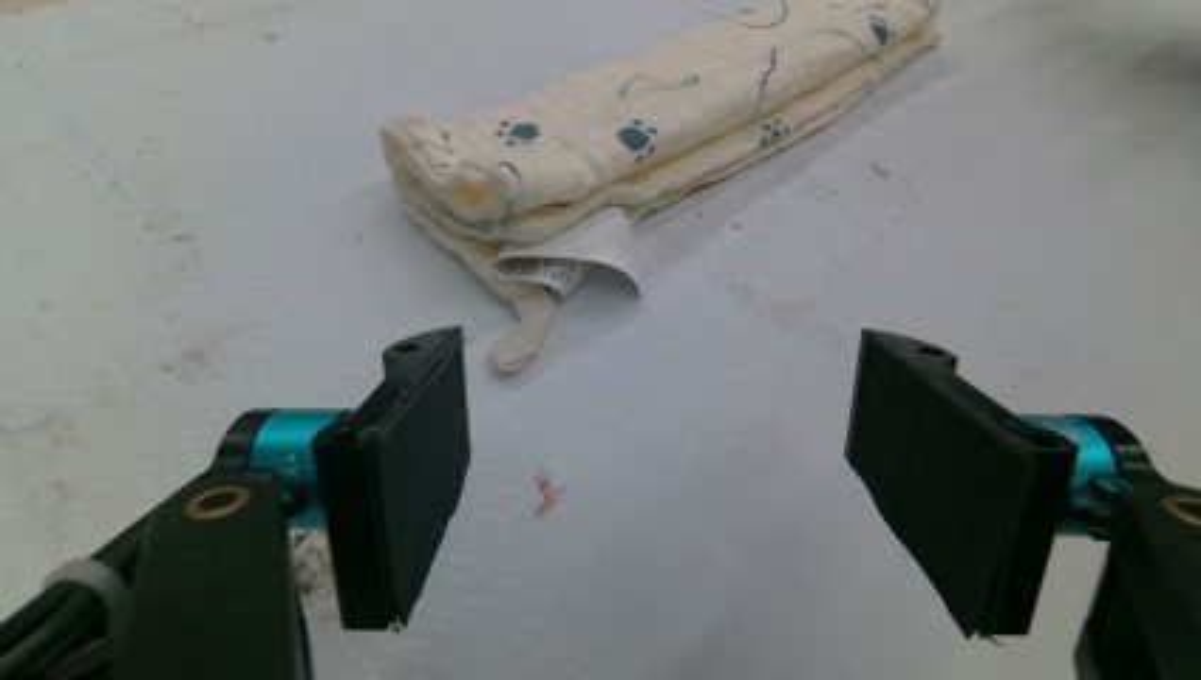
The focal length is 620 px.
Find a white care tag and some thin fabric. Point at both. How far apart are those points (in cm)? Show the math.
White care tag: at (553, 262), depth ≈ 18.9 cm
Thin fabric: at (638, 131), depth ≈ 20.0 cm
Difference in the image plane ≈ 5.1 cm
Depth difference = 20.0 − 18.9 = 1.1 cm
Straight-line distance = √(difference in the image plane² + depth difference²) = √(5.1² + 1.1²) = 5.2 cm
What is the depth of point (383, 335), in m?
0.181
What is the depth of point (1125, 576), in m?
0.061
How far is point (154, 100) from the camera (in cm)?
25.4
